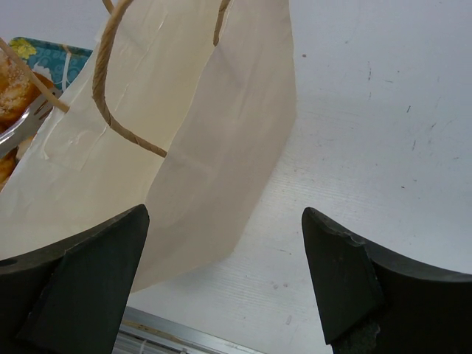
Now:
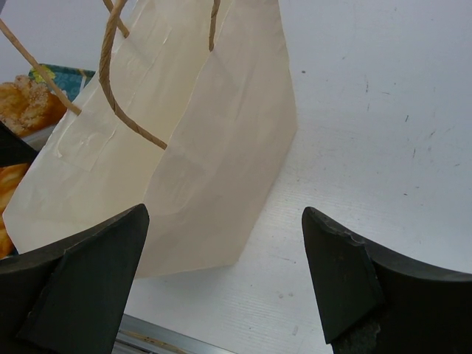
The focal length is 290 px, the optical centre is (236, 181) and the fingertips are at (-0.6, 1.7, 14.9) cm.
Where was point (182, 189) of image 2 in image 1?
[182, 196]
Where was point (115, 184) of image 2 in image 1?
[108, 183]
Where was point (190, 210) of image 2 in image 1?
[190, 215]
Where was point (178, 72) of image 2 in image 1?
[175, 61]
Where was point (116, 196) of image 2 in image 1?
[110, 196]
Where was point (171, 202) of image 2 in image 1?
[171, 211]
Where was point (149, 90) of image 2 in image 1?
[144, 81]
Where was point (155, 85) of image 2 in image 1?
[151, 76]
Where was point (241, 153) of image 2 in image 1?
[242, 149]
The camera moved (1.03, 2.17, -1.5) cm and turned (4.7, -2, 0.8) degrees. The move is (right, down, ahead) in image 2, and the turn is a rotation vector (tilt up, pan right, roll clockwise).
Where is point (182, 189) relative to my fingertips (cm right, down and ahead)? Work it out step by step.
In image 1: (182, 196)
Lens distortion: small
Corrected for the turn = (182, 196) rotated by (-4.7, 2, -0.8) degrees = (192, 221)
Disparity in y = 221 − 189 = 32 px
Pixels from centre = 221 − 181 = 40 px
Depth = (focal length × move down − pixels from centre × move ahead) ÷ disparity = (290 × 2.17 − 40 × (-1.5)) ÷ 32 = (629.3 − (-60)) ÷ 32 = 689.3 ÷ 32 = 21.5 cm
Right of the camera = (x − centre x) × depth ÷ focal length = (182 − 236) × 21.5 ÷ 290 = -4.0 cm
Down from the camera = (y − centre y) × depth ÷ focal length = (189 − 181) × 21.5 ÷ 290 = 0.6 cm
Offset = (right, down, depth) − fingertips = (-4.0, 0.6, 21.5) − (-0.6, 1.7, 14.9) = (-3.4, -1.1, 6.6) cm
Between the fingers? no
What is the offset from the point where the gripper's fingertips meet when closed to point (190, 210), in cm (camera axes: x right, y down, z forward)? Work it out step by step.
In image 1: (190, 215)
Lens distortion: small
Corrected for the turn = (190, 215) rotated by (-4.7, 2, -0.8) degrees = (200, 240)
Disparity in y = 240 − 210 = 30 px
Pixels from centre = 240 − 181 = 59 px
Depth = (focal length × move down − pixels from centre × move ahead) ÷ disparity = (290 × 2.17 − 59 × (-1.5)) ÷ 30 = (629.3 − (-88.5)) ÷ 30 = 717.8 ÷ 30 = 23.9 cm
Right of the camera = (x − centre x) × depth ÷ focal length = (190 − 236) × 23.9 ÷ 290 = -3.8 cm
Down from the camera = (y − centre y) × depth ÷ focal length = (210 − 181) × 23.9 ÷ 290 = 2.4 cm
Offset = (right, down, depth) − fingertips = (-3.8, 2.4, 23.9) − (-0.6, 1.7, 14.9) = (-3.2, 0.7, 9.0) cm
Between the fingers? no
